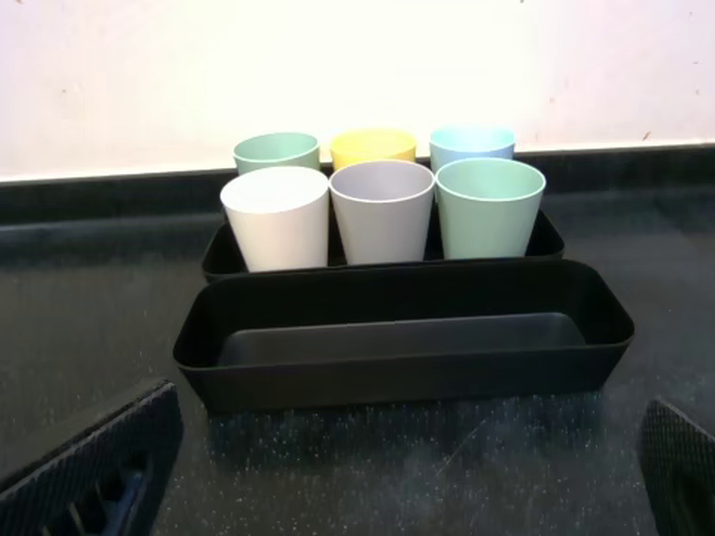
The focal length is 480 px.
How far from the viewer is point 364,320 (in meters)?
0.34

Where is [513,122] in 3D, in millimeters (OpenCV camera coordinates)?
(150, -140, 457)

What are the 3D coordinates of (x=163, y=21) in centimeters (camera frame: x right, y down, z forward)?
(-16.5, -21.0, 42.0)

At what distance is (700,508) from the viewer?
0.07 metres

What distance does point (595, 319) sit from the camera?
0.30 m

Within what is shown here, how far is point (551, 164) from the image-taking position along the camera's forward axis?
0.46 m

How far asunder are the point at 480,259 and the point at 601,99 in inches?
9.98

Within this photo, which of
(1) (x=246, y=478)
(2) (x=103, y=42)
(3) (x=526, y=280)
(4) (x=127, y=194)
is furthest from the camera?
(4) (x=127, y=194)

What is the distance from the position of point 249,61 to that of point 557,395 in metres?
0.37

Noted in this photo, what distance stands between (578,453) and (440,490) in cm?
7.7

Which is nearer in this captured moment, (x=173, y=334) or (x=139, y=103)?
(x=173, y=334)

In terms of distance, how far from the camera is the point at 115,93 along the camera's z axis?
0.45 m

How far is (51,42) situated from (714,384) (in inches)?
22.29

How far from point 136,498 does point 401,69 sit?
1.366ft

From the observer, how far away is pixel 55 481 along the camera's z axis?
74 millimetres

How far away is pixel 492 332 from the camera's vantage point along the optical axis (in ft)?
1.05

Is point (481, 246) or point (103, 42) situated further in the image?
point (103, 42)

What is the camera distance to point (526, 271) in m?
0.32

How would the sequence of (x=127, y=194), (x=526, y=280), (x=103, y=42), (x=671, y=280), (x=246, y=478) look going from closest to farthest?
(x=246, y=478), (x=526, y=280), (x=671, y=280), (x=103, y=42), (x=127, y=194)

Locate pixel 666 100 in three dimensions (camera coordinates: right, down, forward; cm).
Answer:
(29.8, -16.2, 44.7)

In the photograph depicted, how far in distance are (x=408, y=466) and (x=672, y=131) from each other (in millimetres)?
430

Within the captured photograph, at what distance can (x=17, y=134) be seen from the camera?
1.536 ft

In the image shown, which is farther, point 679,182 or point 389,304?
point 679,182
